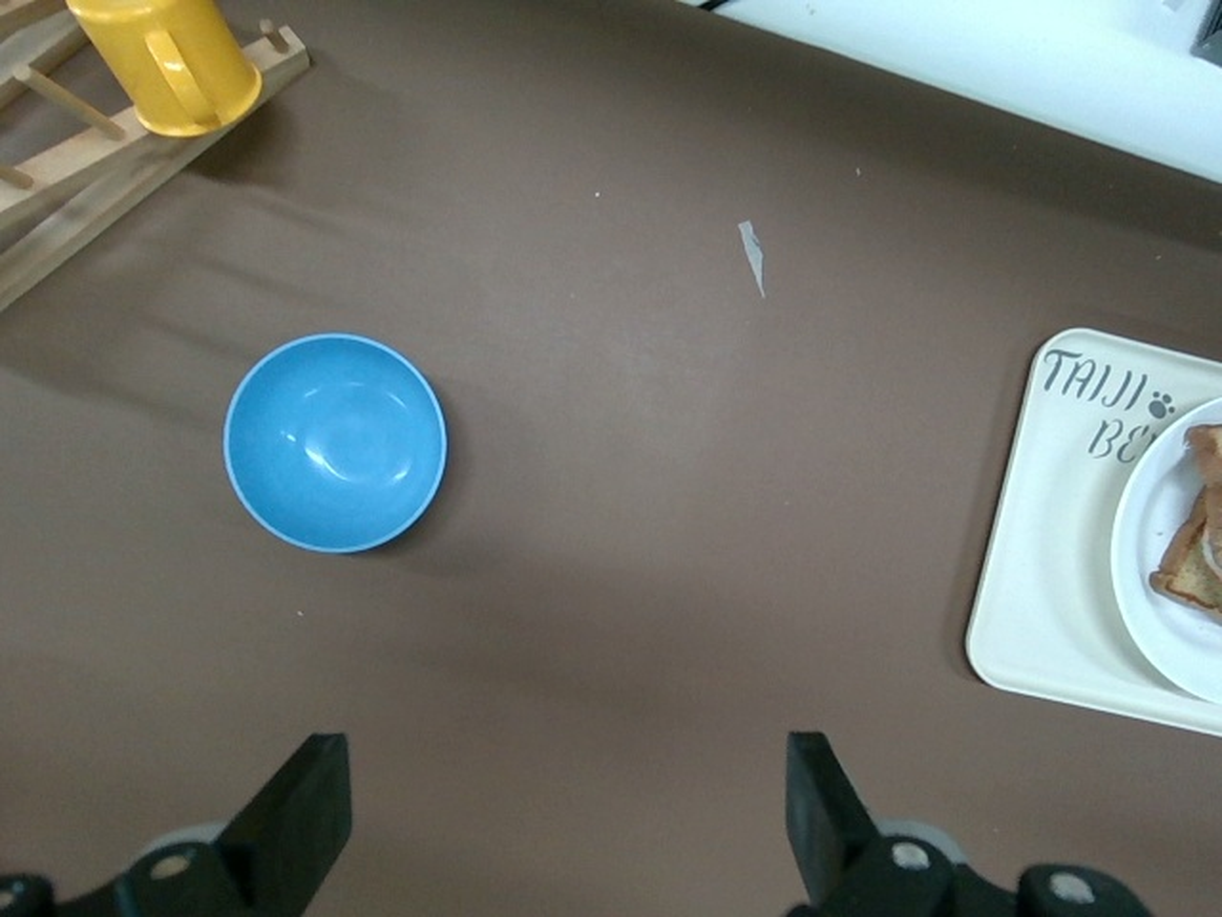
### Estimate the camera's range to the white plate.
Approximately 55 centimetres

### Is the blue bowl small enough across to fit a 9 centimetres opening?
Nope

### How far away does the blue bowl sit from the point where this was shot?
Approximately 50 centimetres

